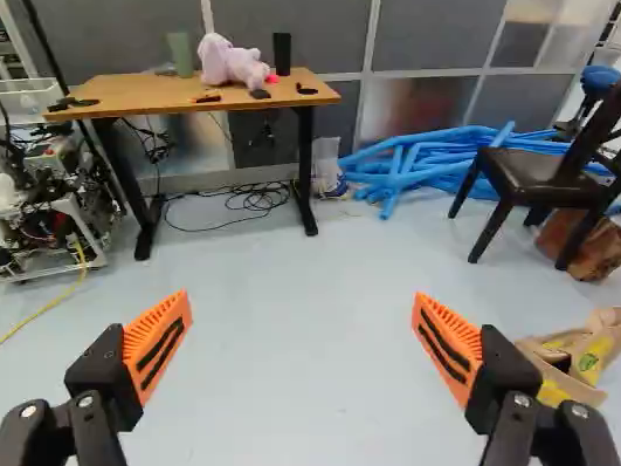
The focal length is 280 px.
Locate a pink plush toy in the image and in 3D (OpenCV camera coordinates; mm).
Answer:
[228, 59], at (-323, -683, 1105)

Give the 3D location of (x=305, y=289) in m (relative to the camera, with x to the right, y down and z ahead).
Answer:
(-0.023, 0.257, 1.261)

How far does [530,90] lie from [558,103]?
0.356 meters

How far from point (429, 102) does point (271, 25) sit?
111.9 centimetres

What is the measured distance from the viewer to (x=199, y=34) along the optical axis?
1.307m

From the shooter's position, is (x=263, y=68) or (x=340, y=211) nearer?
(x=263, y=68)

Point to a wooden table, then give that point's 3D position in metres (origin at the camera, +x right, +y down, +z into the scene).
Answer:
(149, 94), at (-0.608, -0.522, 1.041)

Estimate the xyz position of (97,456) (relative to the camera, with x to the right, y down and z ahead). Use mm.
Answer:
(-68, 71, 83)

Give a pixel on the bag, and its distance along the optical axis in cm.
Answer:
(585, 356), 83.9 cm

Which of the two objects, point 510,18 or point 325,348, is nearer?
point 325,348

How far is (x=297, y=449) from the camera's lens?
31.62 inches

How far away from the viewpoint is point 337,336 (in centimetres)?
108.8

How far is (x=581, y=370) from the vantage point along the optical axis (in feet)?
2.825

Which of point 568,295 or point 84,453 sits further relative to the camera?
point 568,295

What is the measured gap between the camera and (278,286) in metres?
1.270

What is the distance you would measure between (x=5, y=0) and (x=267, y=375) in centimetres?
178.5

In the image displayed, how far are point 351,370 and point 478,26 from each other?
2000mm

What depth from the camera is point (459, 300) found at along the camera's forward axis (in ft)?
4.105

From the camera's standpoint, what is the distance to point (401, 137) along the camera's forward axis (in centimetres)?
192.6

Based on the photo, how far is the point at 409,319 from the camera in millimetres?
1165
